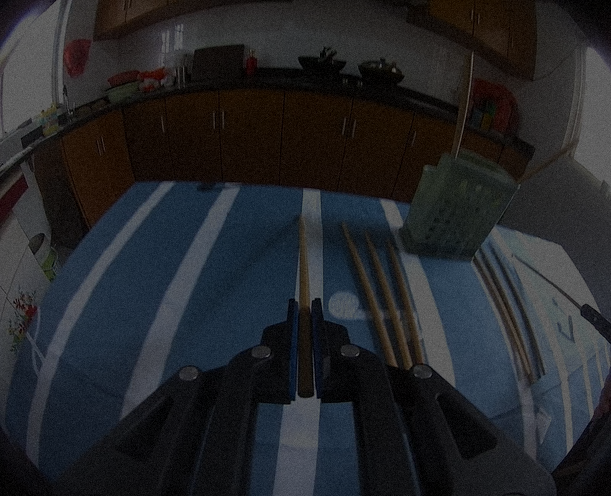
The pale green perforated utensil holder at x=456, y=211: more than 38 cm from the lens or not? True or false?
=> False
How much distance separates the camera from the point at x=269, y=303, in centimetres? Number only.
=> 22.0
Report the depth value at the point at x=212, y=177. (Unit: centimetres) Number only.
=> 144.9
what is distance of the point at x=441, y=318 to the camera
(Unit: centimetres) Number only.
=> 22.3
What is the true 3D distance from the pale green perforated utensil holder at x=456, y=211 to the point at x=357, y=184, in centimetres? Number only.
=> 129.5
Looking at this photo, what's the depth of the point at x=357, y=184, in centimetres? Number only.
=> 147.2
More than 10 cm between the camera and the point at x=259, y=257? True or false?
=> True
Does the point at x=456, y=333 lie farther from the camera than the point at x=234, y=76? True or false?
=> False
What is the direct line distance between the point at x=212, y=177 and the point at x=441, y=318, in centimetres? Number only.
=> 155.7
